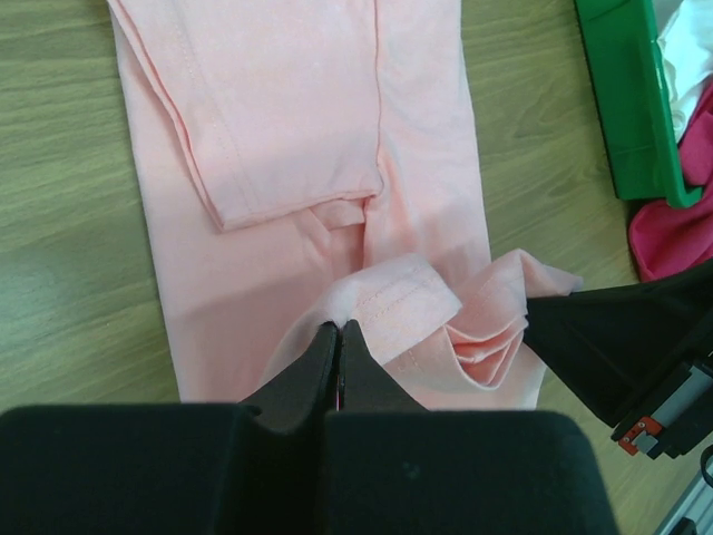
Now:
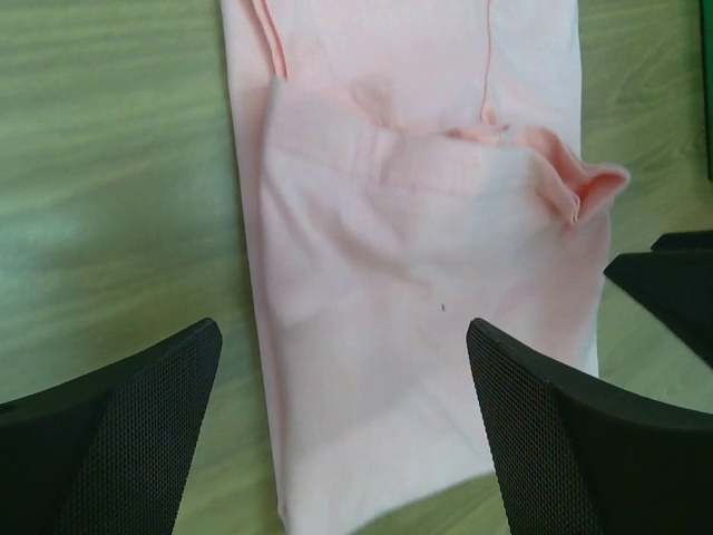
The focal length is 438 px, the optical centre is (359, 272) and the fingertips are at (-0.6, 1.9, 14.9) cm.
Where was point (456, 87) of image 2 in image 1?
[350, 138]
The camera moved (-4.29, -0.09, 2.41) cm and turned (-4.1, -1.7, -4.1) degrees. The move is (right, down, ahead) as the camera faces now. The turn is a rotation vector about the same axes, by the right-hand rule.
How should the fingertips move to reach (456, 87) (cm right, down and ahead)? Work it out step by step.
Same point in image 1: (350, 138)
Lens distortion: small
Corrected for the turn = (350, 138) rotated by (4.1, 1.7, 4.1) degrees = (374, 103)
Parallax in x = 374 - 456 = -82 px
Pixels from centre = 374 - 359 = 15 px
Depth = (focal length × move right - pixels from centre × move ahead) / parallax = (438 × (-4.29) - 15 × 2.41) / (-82) = (-1879.02 - 36.15) / (-82) = -1915.17 / (-82) = 23.4 cm
Right of the camera = (x - centre x) × depth / focal length = (456 - 359) × 23.4 / 438 = 5.2 cm
Down from the camera = (y - centre y) × depth / focal length = (87 - 272) × 23.4 / 438 = -9.9 cm
Offset = (right, down, depth) - fingertips = (5.2, -9.9, 23.4) - (-0.6, 1.9, 14.9) = (5.8, -11.8, 8.5) cm
Between the fingers? no
